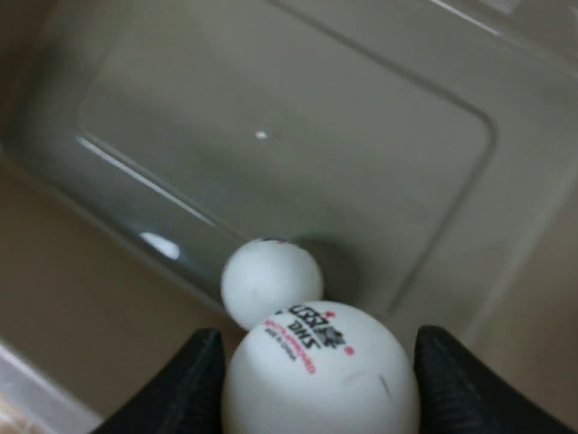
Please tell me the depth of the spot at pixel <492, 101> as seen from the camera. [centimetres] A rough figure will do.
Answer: Roughly 22 cm.
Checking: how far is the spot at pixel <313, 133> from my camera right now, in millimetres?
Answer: 240 mm, roughly.
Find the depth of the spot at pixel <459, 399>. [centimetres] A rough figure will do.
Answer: The camera is 9 cm from the spot at pixel <459, 399>.
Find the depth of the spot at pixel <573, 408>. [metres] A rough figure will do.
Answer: Approximately 0.15 m.
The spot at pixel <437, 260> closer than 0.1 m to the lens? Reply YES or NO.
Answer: NO
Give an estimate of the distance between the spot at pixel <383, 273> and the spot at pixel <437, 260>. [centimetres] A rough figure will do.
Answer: Roughly 2 cm.
